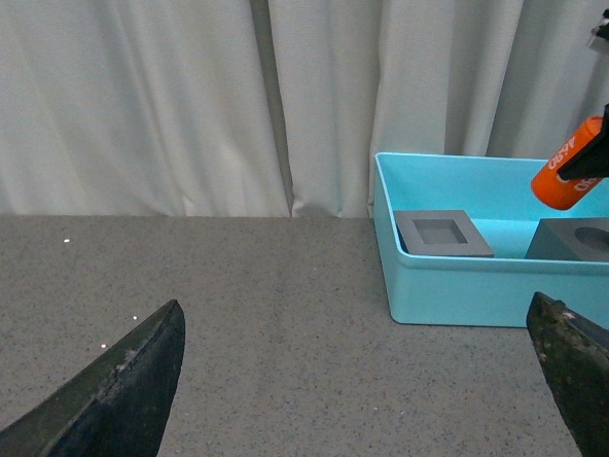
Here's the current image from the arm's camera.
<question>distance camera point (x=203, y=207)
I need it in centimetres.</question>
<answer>62.8 cm</answer>
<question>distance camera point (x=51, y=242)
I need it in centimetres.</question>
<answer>56.9 cm</answer>
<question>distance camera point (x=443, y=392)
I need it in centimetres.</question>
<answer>37.7 cm</answer>
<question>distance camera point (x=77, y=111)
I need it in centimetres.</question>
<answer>53.0 cm</answer>
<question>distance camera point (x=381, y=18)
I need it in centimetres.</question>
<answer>49.5 cm</answer>
